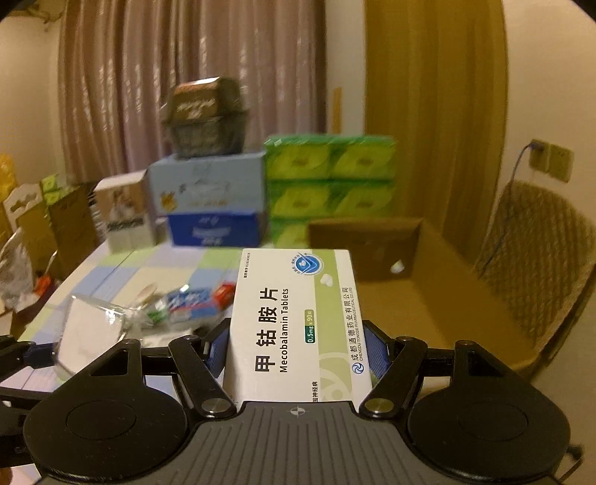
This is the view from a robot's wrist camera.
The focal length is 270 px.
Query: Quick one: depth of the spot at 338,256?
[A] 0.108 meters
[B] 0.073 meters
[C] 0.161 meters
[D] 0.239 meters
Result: C
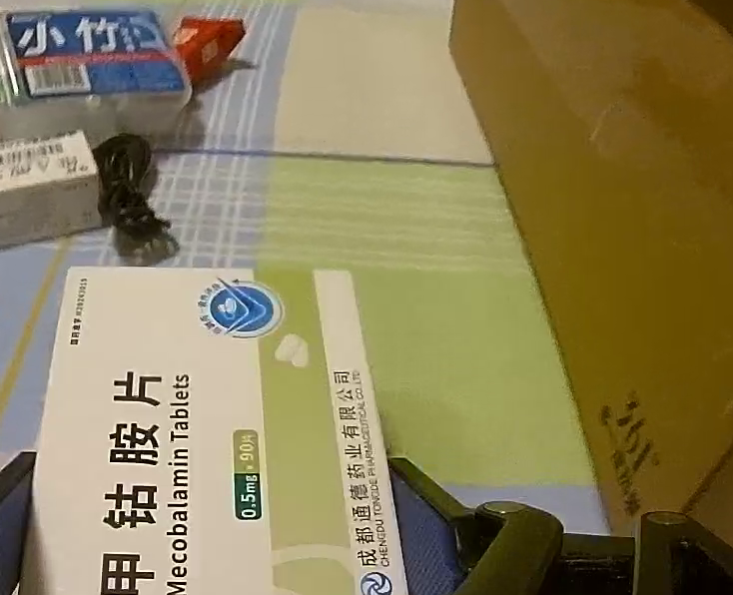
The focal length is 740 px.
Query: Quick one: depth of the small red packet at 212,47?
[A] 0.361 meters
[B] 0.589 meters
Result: A
